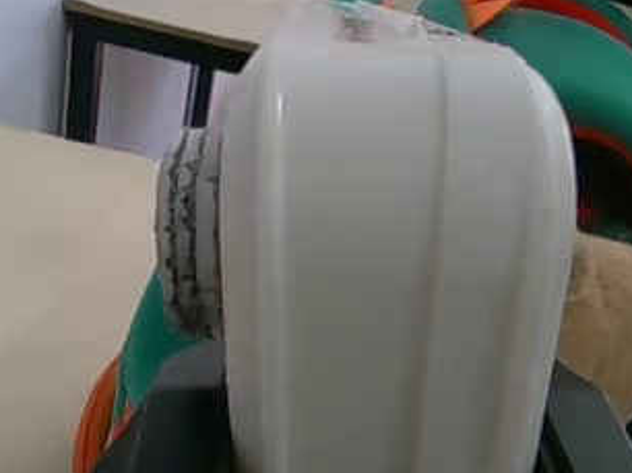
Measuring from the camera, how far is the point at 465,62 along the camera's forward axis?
0.07 meters

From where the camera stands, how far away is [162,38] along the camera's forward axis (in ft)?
3.71

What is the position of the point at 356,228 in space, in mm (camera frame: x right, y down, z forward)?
(3, -1, 62)

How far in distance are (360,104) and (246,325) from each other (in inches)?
0.76

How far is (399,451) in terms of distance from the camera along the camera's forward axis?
0.205 ft

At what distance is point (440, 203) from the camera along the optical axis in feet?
0.20

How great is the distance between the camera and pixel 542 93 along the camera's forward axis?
6.6 cm

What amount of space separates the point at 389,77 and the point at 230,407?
0.03 metres

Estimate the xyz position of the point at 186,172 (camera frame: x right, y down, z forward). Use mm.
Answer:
(-12, -6, 79)

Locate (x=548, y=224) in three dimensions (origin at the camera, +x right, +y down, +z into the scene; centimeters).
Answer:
(1.8, -0.1, 6.3)

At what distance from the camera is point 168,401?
73mm

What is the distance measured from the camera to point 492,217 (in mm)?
62

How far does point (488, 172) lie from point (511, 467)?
0.02 meters

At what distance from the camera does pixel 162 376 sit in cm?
7.8

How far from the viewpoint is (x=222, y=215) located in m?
0.07

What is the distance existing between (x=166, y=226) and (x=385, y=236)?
0.03 metres
